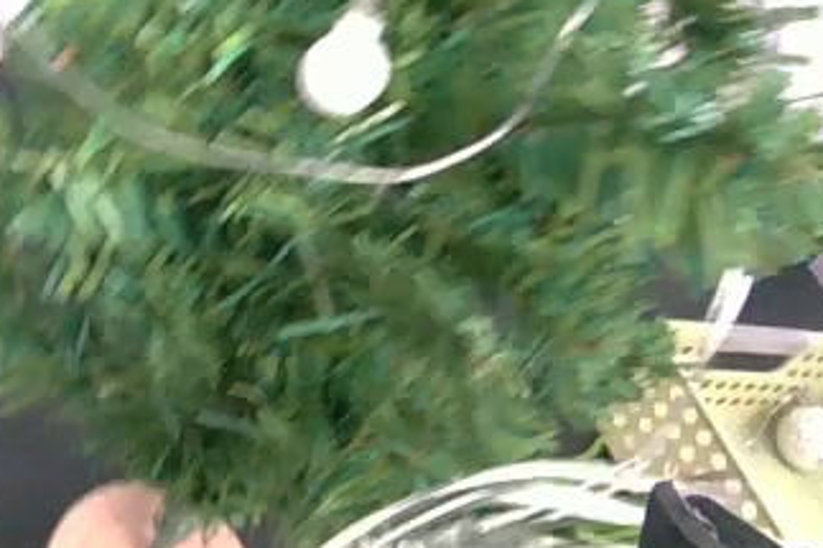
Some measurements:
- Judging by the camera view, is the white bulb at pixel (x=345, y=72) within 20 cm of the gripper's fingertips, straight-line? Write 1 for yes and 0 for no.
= 1
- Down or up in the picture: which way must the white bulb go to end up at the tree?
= down
